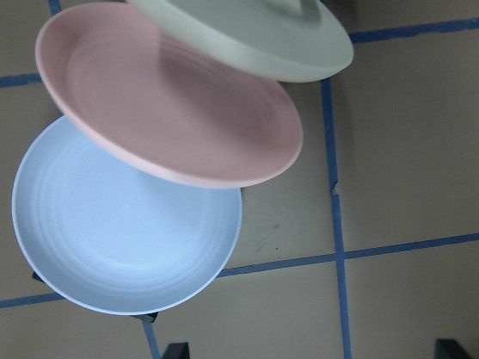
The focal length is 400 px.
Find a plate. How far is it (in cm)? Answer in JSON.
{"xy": [125, 240], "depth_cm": 40.0}
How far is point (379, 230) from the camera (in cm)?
47.0
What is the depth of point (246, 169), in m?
0.269
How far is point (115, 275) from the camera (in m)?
0.396
